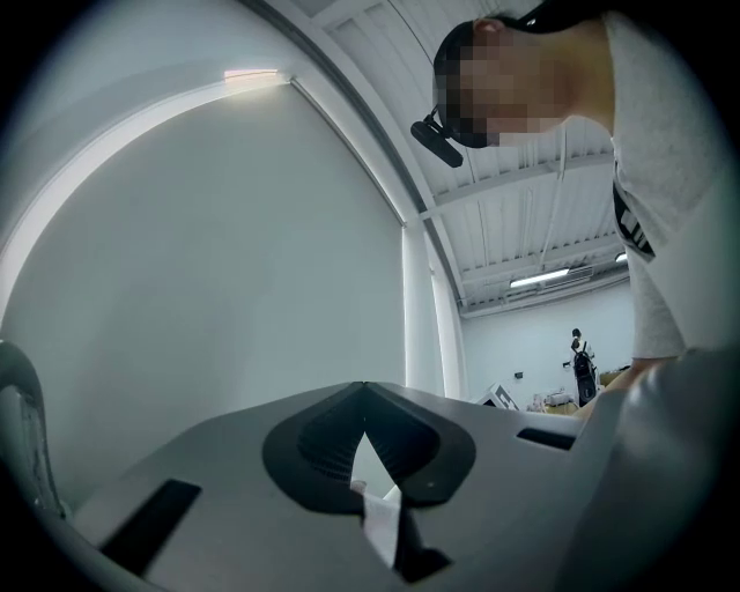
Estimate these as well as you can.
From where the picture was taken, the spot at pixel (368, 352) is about 76.0 cm away.
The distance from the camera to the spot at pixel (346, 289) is 72.1 cm.
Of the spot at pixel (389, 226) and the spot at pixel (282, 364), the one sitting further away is the spot at pixel (389, 226).
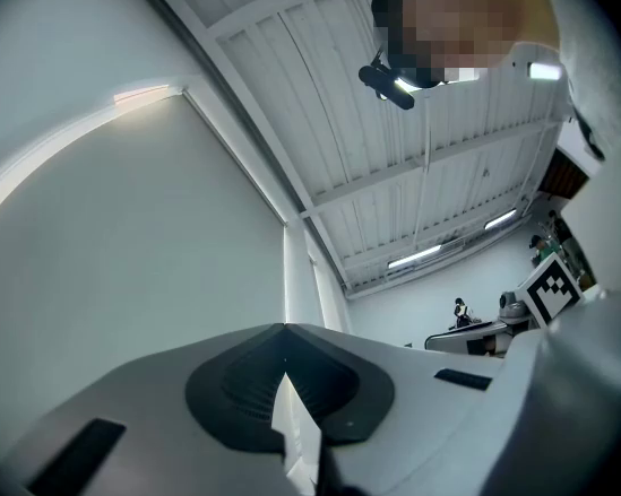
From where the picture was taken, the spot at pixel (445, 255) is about 381.3 cm away.
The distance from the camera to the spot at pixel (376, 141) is 165.8 cm.
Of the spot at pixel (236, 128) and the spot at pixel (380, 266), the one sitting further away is the spot at pixel (380, 266).
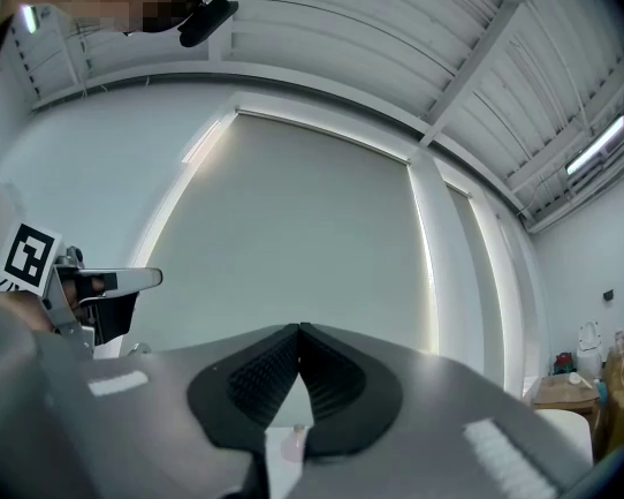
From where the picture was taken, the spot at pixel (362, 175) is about 117.1 cm away.
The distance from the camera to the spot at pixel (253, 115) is 110.6 cm.
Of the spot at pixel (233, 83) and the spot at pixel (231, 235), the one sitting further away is the spot at pixel (233, 83).
